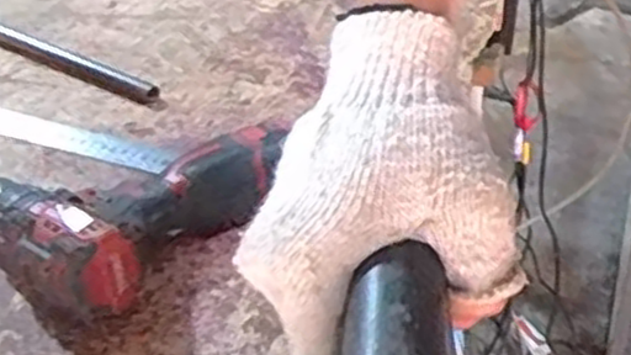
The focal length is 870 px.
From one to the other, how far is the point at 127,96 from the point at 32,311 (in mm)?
236

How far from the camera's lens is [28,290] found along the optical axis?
0.558 m

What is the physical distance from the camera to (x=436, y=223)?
0.944ft

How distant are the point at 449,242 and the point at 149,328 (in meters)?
0.301

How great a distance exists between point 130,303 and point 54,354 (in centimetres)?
5.0

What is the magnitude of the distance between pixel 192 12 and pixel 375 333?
0.650 metres

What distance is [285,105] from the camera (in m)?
0.727

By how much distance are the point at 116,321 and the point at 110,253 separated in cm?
4.7

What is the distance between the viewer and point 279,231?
301mm

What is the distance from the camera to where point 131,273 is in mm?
543

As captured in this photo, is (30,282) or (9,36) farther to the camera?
(9,36)

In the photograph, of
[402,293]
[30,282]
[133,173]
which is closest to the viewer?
[402,293]

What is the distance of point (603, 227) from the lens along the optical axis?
1.632 meters

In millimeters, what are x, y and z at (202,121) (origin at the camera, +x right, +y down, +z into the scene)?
(-91, -46, 716)

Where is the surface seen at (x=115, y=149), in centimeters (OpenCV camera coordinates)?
(-15.3, -2.2, 69.1)

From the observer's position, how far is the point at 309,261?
290mm

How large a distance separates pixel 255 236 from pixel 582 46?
1.934 meters

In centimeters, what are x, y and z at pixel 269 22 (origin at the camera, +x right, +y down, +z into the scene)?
(-4.4, -14.9, 83.9)

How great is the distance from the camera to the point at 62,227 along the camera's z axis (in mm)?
533

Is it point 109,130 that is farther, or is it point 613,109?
point 613,109

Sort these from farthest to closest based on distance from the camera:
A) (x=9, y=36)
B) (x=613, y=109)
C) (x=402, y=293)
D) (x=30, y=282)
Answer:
1. (x=613, y=109)
2. (x=9, y=36)
3. (x=30, y=282)
4. (x=402, y=293)

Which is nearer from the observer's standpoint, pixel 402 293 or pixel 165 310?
pixel 402 293

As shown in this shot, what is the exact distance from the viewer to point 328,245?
0.290 m
